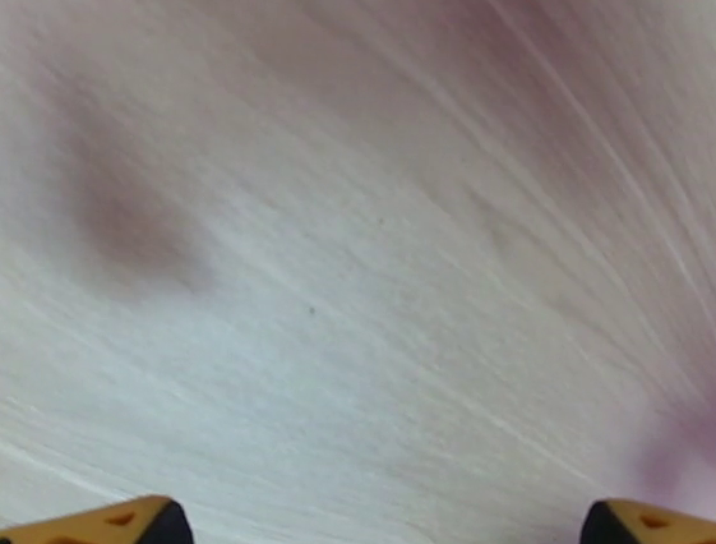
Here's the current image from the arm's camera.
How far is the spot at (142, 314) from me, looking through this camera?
12.5cm
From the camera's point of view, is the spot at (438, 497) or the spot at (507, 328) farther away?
The spot at (438, 497)
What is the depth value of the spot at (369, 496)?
17.9cm
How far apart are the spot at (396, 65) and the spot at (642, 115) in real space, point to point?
7.7cm
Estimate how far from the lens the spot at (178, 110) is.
10.5cm
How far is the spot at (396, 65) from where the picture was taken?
11.3cm
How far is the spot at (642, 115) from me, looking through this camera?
13.4cm
